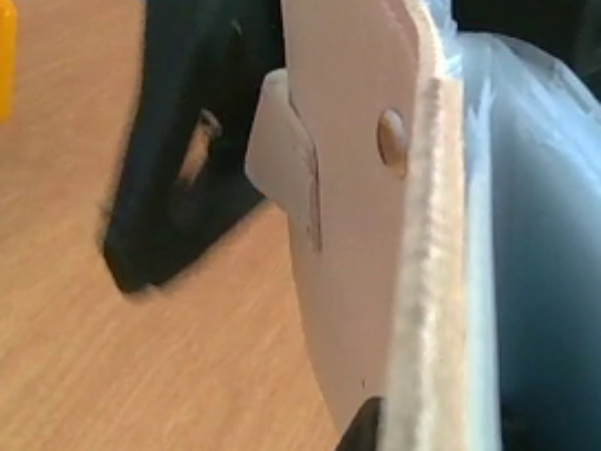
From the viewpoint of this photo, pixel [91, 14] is 72.3 cm away.
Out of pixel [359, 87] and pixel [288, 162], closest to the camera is pixel [359, 87].
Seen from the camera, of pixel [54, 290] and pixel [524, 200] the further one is pixel [54, 290].
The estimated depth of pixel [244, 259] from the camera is 60.0 cm.
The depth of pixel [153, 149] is 15.3 cm.
